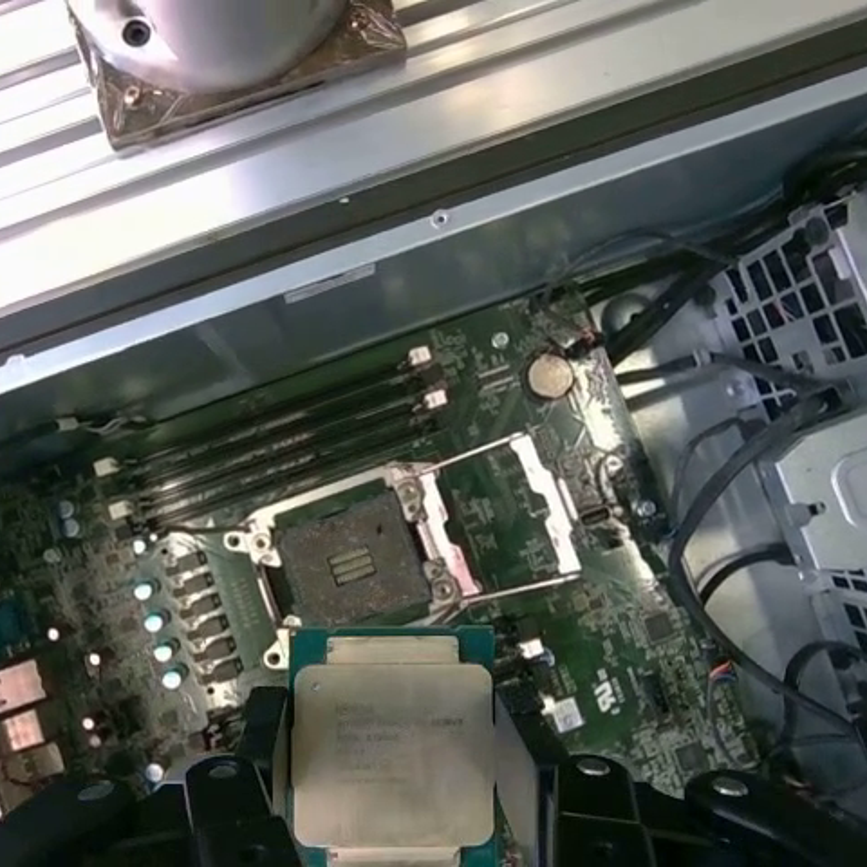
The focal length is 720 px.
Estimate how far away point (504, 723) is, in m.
0.143
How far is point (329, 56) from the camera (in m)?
0.355
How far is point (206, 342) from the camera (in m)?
0.241
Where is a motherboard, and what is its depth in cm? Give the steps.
Pixel: (443, 477)
Edges: (35, 721), (664, 524)
Span in pixels = sqrt((664 - 35)^2 + (721 - 524)^2) = 659 px
Real span: about 28.7 cm
Distance = focal length * real span / span in pixels = 720 * 28.7 / 659 = 31.4 cm
